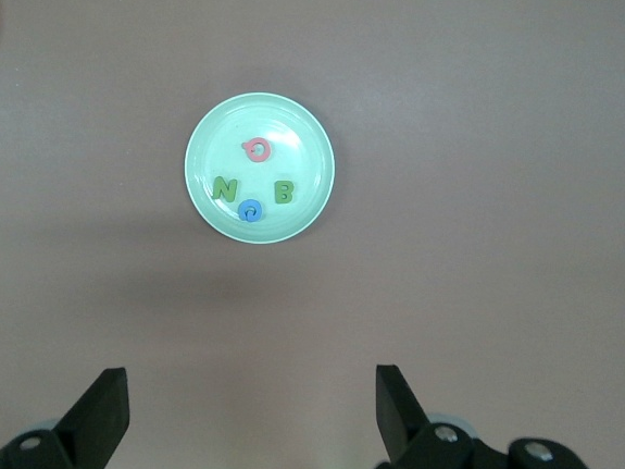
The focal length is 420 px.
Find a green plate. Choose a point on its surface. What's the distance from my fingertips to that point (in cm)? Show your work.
Where the fingertips would meet: pixel (252, 373), depth ~ 16.4 cm
Green plate: pixel (304, 133), depth ~ 56.3 cm
Forward = object depth - fingertip depth = 56.3 - 16.4 = 39.9 cm
Right of the fingertips ~ 4.4 cm
Down from the fingertips ~ -17.6 cm
Total distance = sqrt(forward**2 + right**2 + down**2) = sqrt(39.9**2 + 4.4**2 + (-17.6)**2) = 43.8 cm
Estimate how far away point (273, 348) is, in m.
0.621
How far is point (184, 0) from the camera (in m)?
0.549
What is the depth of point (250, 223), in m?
0.584
